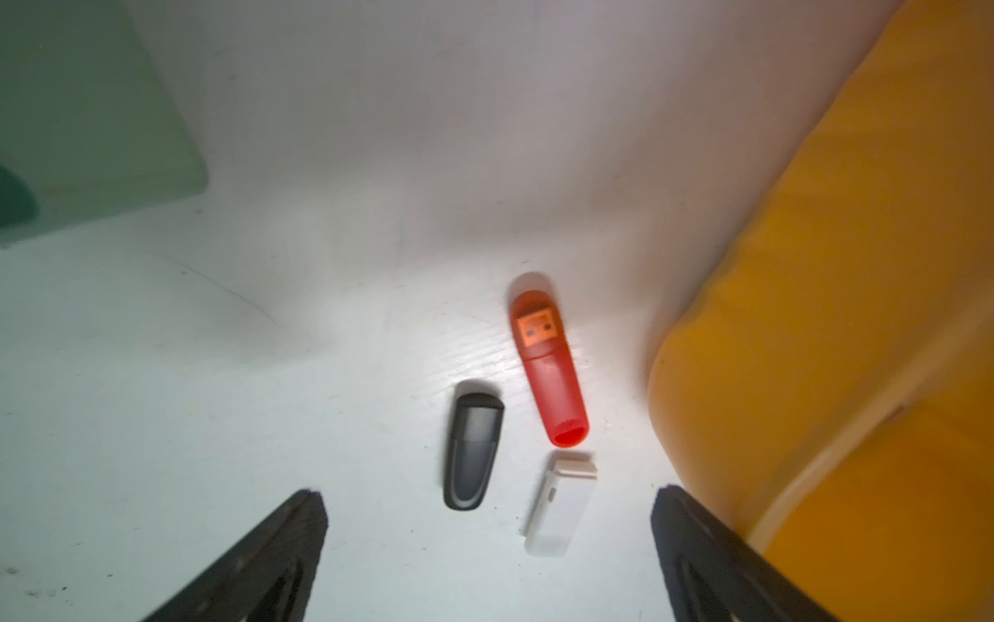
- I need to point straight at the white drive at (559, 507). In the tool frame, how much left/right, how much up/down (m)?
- It's 0.029 m to the right and 0.055 m down in the gripper's frame.
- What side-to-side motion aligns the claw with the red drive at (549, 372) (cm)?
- It comes to 2.0 cm to the right.
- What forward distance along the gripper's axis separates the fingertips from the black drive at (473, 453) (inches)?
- Around 1.4 in forward.
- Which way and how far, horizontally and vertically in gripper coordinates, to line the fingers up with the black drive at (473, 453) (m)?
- To line the gripper up with the black drive at (473, 453) in its own frame, it should move 0.007 m to the left and 0.020 m down.
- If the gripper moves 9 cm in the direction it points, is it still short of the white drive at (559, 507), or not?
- Nope.
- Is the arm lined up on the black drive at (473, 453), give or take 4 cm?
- Yep.
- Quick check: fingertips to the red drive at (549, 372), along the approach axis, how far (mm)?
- Estimated 37 mm.
